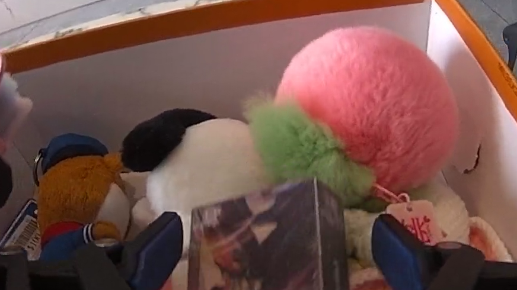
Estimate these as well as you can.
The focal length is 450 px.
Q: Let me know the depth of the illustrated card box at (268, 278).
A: 117 mm
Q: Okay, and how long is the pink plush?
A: 77 mm
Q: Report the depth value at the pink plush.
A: 169 mm
